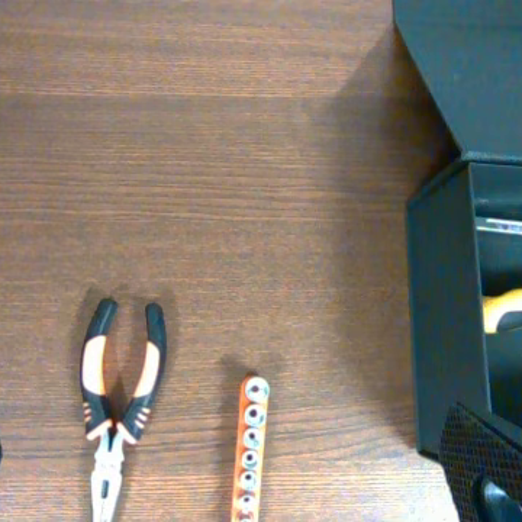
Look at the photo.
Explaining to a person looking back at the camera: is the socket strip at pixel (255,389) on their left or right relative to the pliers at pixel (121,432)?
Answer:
Left
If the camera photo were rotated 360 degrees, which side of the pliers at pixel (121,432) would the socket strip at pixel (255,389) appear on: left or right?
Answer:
Right
